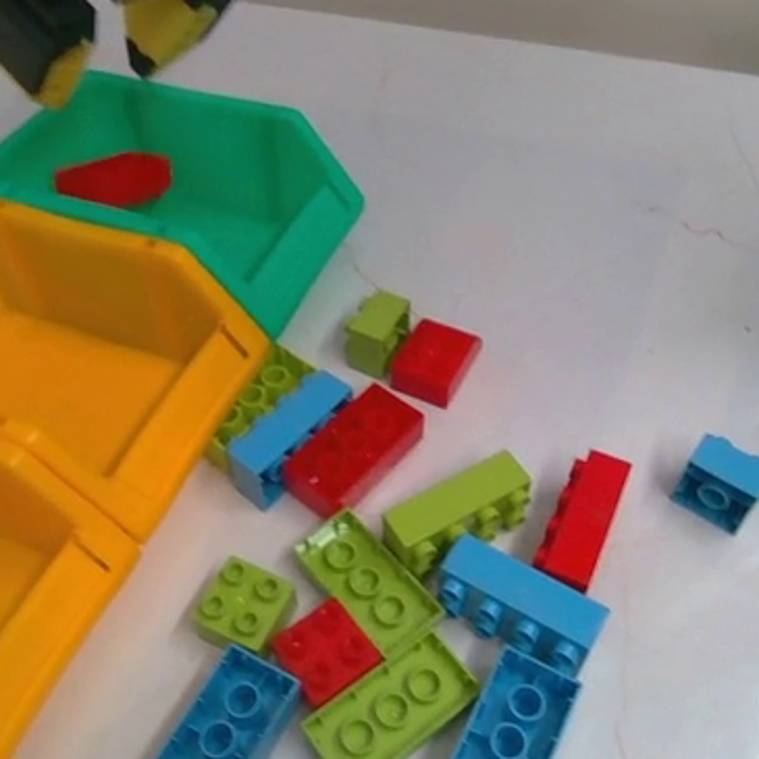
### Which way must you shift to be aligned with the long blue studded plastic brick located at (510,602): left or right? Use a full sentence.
Horizontally, the long blue studded plastic brick located at (510,602) is offset from the gripper to the right.

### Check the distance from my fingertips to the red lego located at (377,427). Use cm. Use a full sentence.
The gap from the gripper tips to the red lego located at (377,427) is around 28.8 centimetres.

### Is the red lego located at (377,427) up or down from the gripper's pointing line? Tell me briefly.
You'd move down.

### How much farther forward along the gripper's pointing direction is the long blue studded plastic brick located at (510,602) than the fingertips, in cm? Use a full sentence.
In the pointing direction, the distance still to close between the jaws and the long blue studded plastic brick located at (510,602) is 17.8 centimetres.

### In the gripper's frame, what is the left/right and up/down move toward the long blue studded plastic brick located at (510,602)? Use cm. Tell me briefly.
Go 5.9 centimetres to the right and 14.0 centimetres down.

